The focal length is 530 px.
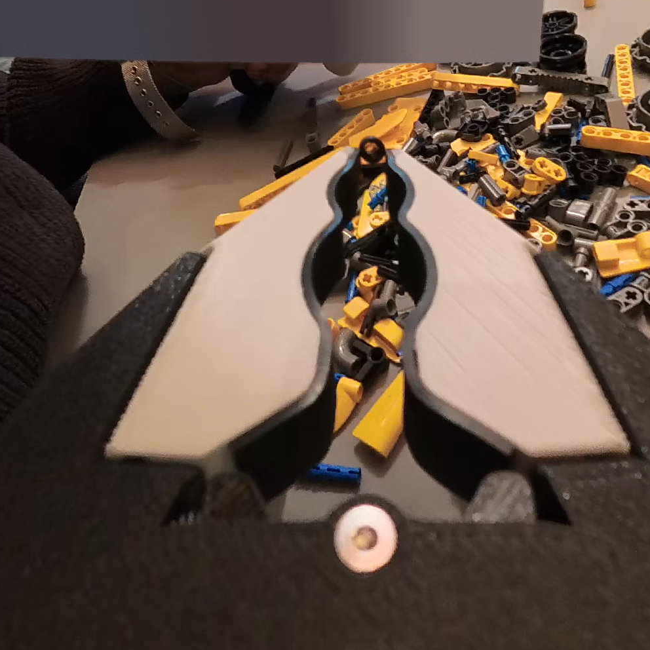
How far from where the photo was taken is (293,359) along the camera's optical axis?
80 millimetres

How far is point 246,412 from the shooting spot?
7.4 cm

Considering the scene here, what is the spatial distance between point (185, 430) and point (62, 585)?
19 millimetres

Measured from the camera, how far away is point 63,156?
15.75 inches

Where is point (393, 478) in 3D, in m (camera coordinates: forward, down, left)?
(0.193, 0.049, -0.025)

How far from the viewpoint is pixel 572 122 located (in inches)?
9.93

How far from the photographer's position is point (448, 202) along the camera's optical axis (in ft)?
0.347

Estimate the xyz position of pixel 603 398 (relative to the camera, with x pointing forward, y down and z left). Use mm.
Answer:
(71, 9, -37)

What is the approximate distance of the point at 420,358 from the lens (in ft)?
0.256

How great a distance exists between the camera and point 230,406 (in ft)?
0.246

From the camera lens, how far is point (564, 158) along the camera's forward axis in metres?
0.240

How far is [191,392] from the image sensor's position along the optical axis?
0.077 metres

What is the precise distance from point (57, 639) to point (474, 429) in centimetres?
4.6

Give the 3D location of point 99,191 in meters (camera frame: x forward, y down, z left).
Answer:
(0.374, -0.096, 0.155)
